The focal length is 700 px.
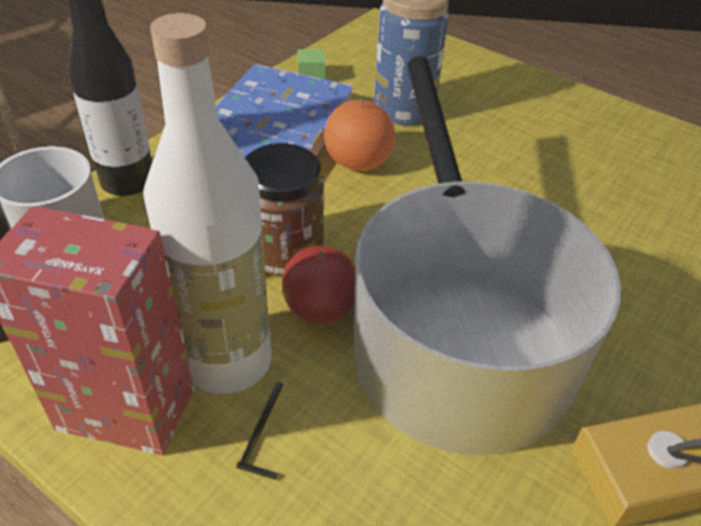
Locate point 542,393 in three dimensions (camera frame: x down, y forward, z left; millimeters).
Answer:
(92, 489, -135)

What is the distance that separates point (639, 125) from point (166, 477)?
2.318 feet

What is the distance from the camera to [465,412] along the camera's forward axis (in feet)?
1.643

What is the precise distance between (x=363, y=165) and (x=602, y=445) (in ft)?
1.277

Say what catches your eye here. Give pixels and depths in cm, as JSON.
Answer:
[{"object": "jar", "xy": [406, 38], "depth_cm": 77.6}, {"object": "hex key", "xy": [255, 437], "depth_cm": 54.1}, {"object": "block", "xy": [312, 63], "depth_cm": 89.8}, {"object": "pot", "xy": [476, 305], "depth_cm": 64.9}]

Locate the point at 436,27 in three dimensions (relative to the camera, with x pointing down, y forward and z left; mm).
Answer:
(-262, 773, -96)

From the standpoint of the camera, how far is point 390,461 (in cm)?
53.6

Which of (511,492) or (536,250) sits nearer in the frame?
(511,492)

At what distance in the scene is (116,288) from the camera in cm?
41.2

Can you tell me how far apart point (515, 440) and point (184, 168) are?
318mm

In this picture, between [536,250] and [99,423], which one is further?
[536,250]

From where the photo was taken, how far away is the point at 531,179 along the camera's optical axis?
794 millimetres

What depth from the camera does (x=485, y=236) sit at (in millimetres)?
636

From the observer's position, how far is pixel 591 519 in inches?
20.01

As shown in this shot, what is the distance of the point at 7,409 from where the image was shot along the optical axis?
55.8 centimetres

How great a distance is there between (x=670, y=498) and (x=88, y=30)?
612mm

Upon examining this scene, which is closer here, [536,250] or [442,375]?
[442,375]

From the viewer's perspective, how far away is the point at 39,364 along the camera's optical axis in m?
0.479
